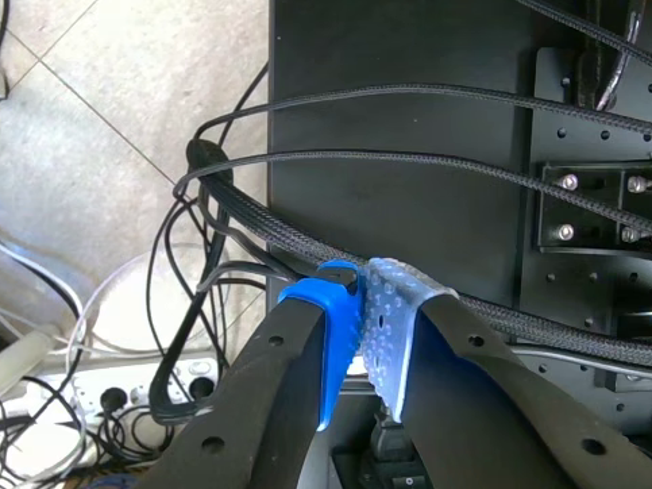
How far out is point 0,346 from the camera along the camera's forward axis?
73.1cm

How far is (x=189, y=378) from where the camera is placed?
781mm

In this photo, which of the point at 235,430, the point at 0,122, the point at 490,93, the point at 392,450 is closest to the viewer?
the point at 235,430

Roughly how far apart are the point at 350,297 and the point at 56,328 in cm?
79.3

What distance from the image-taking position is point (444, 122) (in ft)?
1.08

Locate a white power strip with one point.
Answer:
(139,392)

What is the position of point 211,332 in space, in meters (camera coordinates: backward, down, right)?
(-0.725, 0.122, -0.158)

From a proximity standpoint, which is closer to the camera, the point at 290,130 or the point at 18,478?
the point at 290,130

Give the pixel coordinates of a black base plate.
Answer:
(397, 101)

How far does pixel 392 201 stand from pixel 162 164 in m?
0.54

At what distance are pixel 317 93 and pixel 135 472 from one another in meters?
0.71

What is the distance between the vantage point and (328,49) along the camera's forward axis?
31.0 centimetres

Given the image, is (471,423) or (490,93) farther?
(490,93)

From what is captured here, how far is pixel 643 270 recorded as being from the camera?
0.35m

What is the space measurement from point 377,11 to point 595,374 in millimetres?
274

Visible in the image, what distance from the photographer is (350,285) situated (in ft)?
0.37

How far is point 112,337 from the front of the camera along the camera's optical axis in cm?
79.8

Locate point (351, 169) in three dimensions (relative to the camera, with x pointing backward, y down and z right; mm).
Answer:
(-321, -45, 15)

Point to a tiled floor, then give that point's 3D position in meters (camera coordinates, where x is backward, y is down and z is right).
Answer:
[45, 131], at (-0.750, -0.161, -0.399)

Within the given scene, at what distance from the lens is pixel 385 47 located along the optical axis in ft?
1.03
